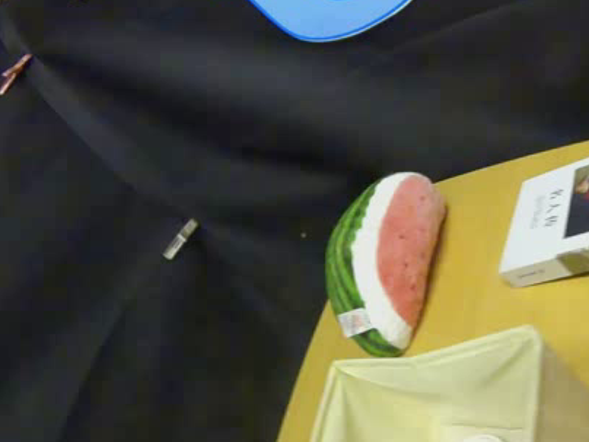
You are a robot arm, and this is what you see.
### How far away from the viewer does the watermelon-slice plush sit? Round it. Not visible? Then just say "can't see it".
61 cm

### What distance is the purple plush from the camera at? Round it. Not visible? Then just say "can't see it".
can't see it

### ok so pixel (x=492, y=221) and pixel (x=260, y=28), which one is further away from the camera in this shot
pixel (x=260, y=28)

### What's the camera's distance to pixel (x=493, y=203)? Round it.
68 cm

